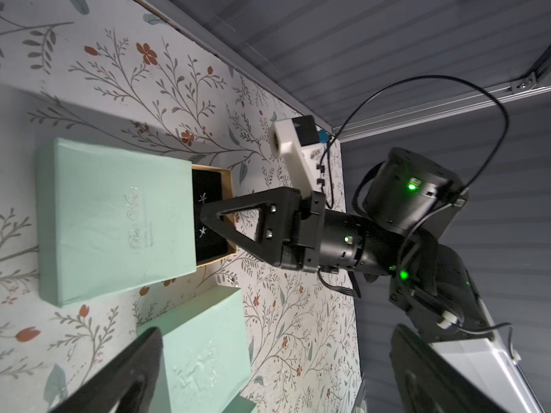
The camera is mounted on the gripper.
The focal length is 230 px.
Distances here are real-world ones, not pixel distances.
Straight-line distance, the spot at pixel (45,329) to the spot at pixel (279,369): 30.5 cm.
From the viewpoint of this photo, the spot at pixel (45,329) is 14.5 cm away.
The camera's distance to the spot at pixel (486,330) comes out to 20.1 cm.
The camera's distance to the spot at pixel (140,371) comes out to 8.0 cm.
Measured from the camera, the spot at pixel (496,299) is 57.4 cm away.
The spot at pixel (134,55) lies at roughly 20.6 cm from the camera.
